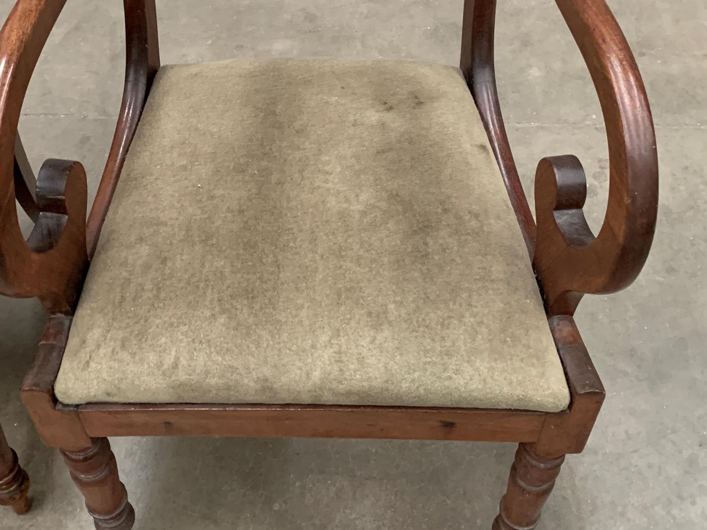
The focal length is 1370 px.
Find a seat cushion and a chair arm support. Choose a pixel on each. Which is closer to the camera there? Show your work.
Seat cushion: pixel (310, 249), depth ≈ 125.4 cm
Chair arm support: pixel (614, 91), depth ≈ 107.6 cm
Depths: 107.6 < 125.4
Closer to the camera: chair arm support
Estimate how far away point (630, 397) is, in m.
1.624
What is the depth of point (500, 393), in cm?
116.8
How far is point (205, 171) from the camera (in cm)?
133.4
